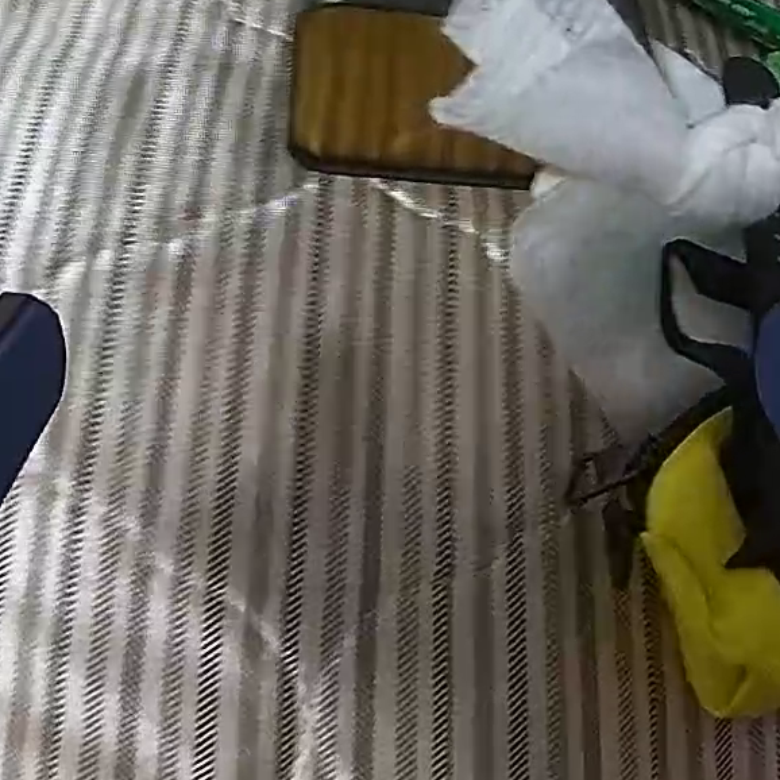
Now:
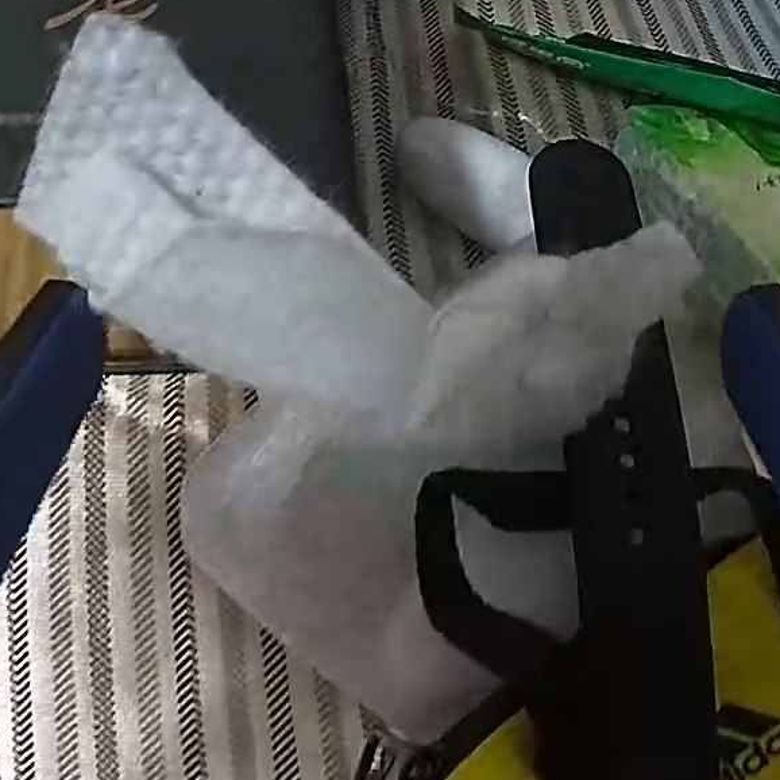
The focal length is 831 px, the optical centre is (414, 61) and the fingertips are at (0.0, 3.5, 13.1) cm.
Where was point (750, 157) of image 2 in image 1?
out of view
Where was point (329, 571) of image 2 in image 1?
[596, 306]
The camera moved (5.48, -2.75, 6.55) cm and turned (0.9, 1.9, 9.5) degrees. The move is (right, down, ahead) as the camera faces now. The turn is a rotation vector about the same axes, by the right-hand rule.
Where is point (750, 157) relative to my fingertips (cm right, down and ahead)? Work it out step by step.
Match in image 1: out of view, so can't triangulate
Estimated depth: about 15.9 cm
Right of the camera: about 6.9 cm
Down from the camera: about 2.0 cm
From the fingertips = (right, down, depth) - fingertips = (6.9, 2.0, 15.9) - (0.0, 3.5, 13.1) = (6.9, -1.5, 2.8) cm
Between the fingers? no
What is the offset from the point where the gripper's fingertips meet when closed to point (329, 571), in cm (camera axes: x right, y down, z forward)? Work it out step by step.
Match in image 1: (596, 306)
Lens distortion: too large to triangulate
Estimated depth: about 10.4 cm
Right of the camera: about -1.2 cm
Down from the camera: about 7.4 cm
From the fingertips = (right, down, depth) - fingertips = (-1.2, 7.4, 10.4) - (0.0, 3.5, 13.1) = (-1.2, 3.9, -2.7) cm
Between the fingers? no
